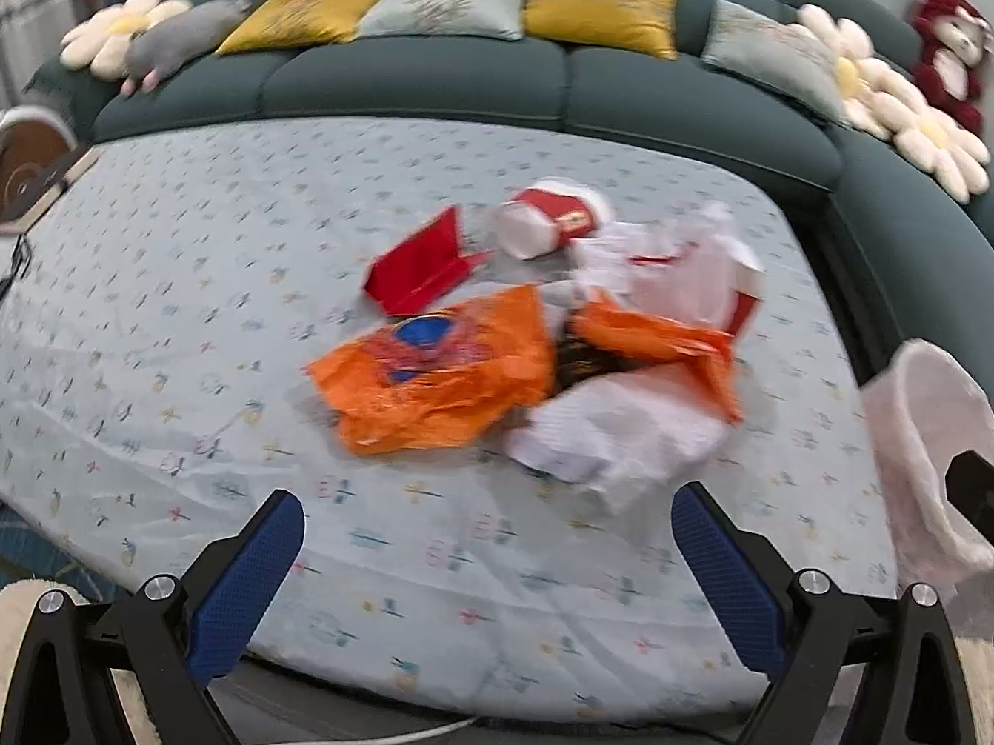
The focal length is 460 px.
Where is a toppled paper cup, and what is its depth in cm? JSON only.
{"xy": [542, 224], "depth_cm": 34.6}
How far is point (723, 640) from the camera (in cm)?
20.0
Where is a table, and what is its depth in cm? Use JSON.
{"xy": [112, 349], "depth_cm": 30.3}
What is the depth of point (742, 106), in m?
0.81
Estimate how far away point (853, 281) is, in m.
0.75
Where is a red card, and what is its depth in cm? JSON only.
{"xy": [420, 272], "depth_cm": 34.1}
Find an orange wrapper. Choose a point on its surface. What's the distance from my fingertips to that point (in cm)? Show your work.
Where the fingertips would meet: pixel (483, 475), depth ≈ 13.1 cm
Orange wrapper: pixel (438, 379), depth ≈ 27.5 cm
Forward = object depth − fingertip depth = 27.5 − 13.1 = 14.4 cm
Right of the fingertips ≈ -2.7 cm
Down from the fingertips ≈ -2.1 cm
Total distance = √(forward² + right² + down²) = √(14.4² + (-2.7)² + (-2.1)²) = 14.8 cm
